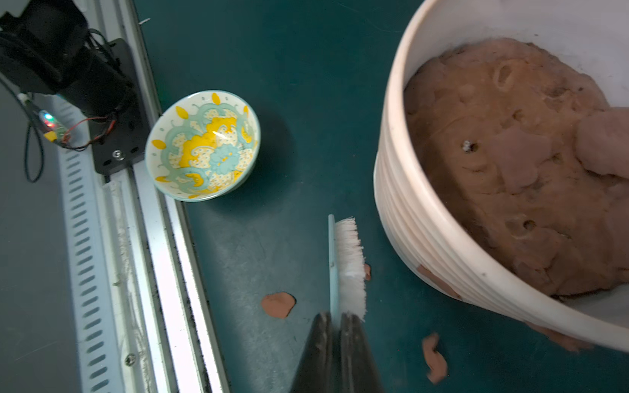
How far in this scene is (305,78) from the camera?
35.9cm

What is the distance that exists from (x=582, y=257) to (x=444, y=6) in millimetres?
168

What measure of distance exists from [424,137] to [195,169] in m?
0.272

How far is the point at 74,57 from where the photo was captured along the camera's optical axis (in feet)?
0.894

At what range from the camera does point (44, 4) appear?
0.235m

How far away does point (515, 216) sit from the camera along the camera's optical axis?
158 mm

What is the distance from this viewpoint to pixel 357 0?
0.391 m

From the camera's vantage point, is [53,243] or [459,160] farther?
[53,243]

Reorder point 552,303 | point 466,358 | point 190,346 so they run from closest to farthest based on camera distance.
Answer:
point 552,303
point 466,358
point 190,346

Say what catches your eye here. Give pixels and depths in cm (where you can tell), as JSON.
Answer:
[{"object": "big lumpy brown mass", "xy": [529, 168], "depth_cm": 15.9}, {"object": "yellow-patterned plate", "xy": [203, 146], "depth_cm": 33.5}, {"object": "pale-blue brush", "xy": [347, 263]}]

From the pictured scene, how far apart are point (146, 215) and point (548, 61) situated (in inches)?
17.11

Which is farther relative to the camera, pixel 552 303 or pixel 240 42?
pixel 240 42

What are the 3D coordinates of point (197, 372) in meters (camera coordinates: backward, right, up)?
(-0.272, -0.118, -0.167)

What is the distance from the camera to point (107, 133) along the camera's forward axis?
1.168 ft

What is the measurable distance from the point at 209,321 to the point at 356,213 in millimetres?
196

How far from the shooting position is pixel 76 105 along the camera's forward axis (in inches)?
12.66

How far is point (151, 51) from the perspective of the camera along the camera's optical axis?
41.6 centimetres

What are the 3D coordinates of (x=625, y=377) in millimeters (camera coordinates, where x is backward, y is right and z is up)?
(-222, 284, -154)
